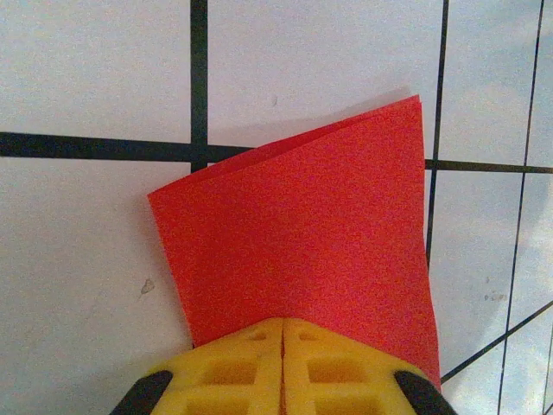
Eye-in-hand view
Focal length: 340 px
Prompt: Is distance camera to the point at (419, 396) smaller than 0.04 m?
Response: No

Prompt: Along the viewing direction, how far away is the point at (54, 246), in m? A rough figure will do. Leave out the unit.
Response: 0.06

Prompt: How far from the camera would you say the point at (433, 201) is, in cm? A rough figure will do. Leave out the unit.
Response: 14

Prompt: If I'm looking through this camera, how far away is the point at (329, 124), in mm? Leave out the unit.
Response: 97

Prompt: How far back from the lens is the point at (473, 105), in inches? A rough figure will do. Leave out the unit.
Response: 6

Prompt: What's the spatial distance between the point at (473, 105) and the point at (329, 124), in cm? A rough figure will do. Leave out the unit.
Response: 9

